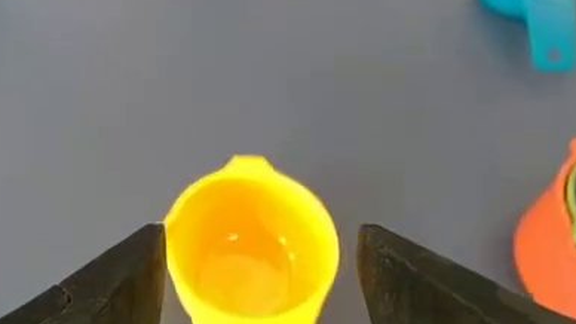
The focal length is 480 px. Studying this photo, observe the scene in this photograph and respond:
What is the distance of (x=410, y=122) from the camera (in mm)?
311

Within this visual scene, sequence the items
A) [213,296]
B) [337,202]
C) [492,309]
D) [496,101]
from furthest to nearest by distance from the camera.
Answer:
[496,101]
[337,202]
[213,296]
[492,309]

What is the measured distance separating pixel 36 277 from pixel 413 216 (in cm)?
19.2

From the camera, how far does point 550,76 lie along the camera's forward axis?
0.360 meters

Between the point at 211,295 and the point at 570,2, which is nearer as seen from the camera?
the point at 211,295

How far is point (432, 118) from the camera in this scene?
317 mm

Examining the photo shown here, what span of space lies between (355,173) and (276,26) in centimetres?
13.7

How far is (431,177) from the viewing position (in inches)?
11.23

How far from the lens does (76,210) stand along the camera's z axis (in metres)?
0.234

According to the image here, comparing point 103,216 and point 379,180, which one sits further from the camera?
point 379,180

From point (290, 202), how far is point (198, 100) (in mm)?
114

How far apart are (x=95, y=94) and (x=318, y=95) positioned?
0.461 feet

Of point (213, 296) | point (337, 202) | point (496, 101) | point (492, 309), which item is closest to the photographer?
point (492, 309)

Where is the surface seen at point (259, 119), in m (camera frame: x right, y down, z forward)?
(-0.018, -0.026, 0.293)

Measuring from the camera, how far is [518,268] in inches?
9.79

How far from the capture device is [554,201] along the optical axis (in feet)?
0.727

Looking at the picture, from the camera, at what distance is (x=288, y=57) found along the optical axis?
334mm

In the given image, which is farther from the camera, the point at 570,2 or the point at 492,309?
the point at 570,2

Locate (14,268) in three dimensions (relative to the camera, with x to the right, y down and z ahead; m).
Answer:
(-0.128, 0.050, 0.209)

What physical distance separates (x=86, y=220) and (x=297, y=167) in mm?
118

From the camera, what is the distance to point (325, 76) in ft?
1.073

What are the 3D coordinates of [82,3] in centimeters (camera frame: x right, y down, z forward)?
(-15.2, -11.8, 33.9)

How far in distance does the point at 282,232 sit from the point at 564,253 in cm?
11.6
